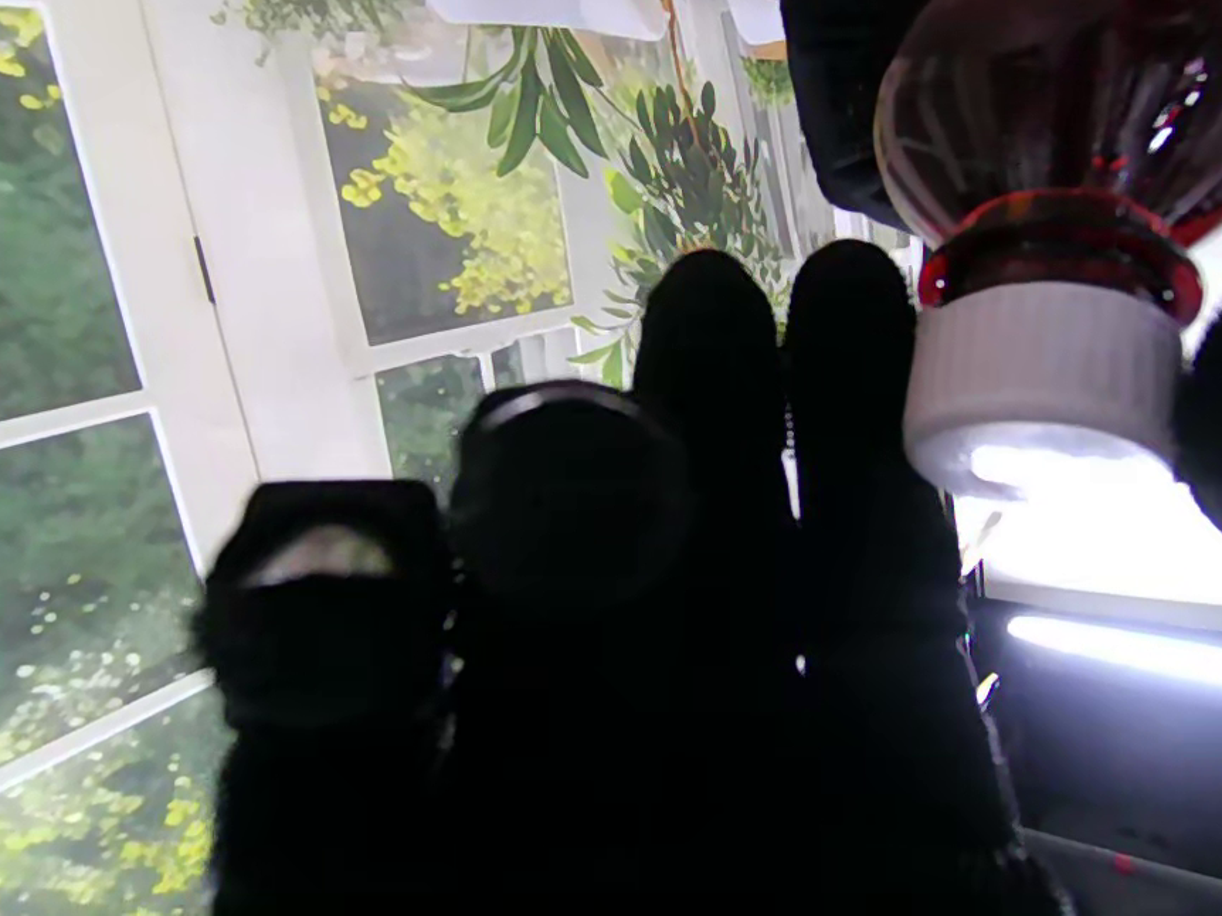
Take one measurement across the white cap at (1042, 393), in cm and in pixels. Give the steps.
Real span ≈ 2.2 cm
Opposite edges: (1034, 486), (1052, 283)
Span in pixels = sqrt((1052 - 1034)^2 + (486 - 283)^2) = 204 px
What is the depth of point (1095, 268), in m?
0.081
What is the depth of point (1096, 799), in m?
2.770
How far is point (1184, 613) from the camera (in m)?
2.844
